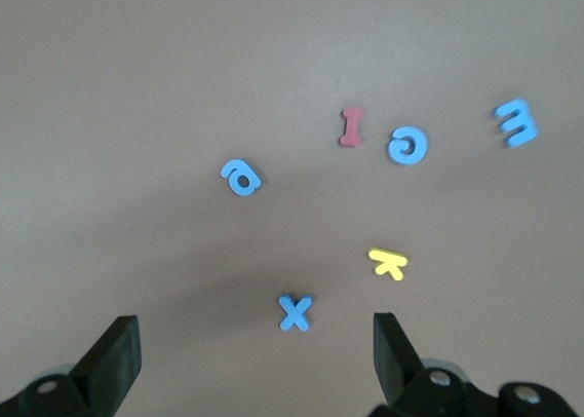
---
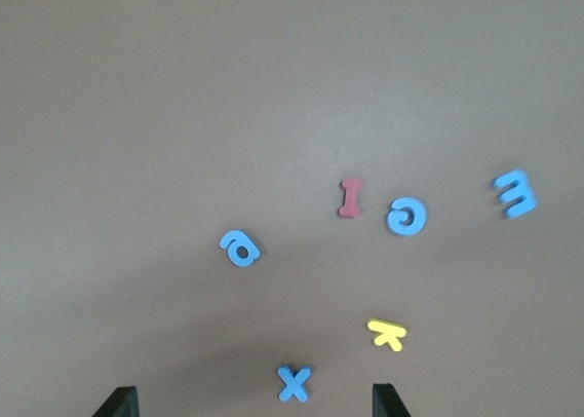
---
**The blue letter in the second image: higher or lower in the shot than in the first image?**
Lower

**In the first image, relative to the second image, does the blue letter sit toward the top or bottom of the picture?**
Top

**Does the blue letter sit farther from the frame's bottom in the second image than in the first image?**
No

